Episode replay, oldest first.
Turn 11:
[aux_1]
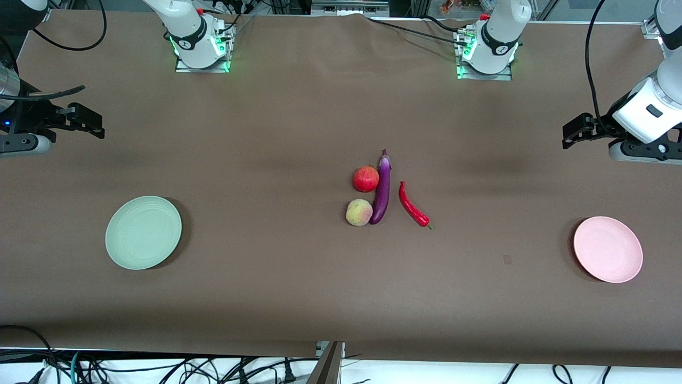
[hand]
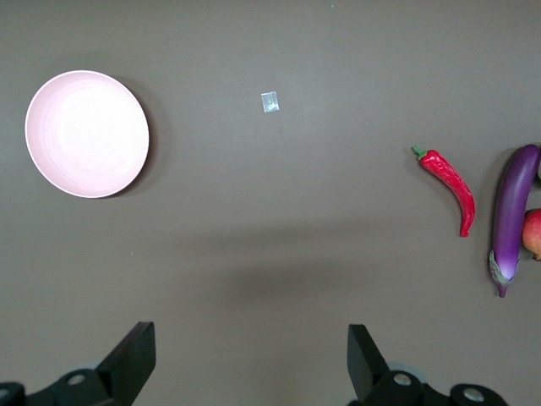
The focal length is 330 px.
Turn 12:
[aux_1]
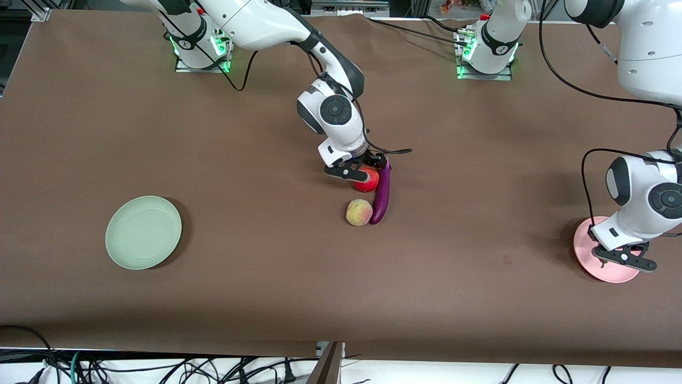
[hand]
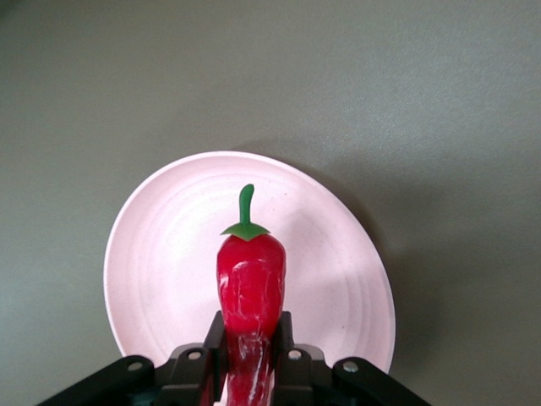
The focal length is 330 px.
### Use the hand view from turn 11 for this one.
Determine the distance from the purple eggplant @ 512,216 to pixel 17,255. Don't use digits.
eighty-three centimetres

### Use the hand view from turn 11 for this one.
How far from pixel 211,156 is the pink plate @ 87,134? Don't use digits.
twenty-one centimetres

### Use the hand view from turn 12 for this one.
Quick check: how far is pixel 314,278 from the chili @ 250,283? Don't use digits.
nine centimetres

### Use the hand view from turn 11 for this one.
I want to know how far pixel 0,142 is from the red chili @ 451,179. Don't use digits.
seventy-four centimetres

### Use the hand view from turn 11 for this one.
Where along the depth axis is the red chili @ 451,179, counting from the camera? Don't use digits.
fifty-two centimetres

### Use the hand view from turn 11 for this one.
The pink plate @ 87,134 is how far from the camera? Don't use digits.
fifty-three centimetres

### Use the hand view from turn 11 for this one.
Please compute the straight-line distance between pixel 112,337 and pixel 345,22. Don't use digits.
sixty-seven centimetres

